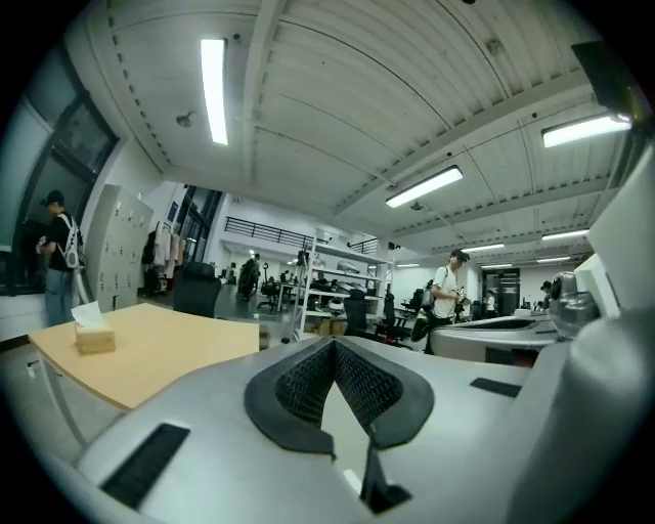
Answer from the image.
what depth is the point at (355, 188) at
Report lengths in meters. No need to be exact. 2.5 m
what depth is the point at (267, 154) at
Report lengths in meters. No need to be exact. 1.8 m
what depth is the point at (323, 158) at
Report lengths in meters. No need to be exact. 1.9 m
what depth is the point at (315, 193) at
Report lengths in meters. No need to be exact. 2.8 m
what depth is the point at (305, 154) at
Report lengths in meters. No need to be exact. 1.8 m
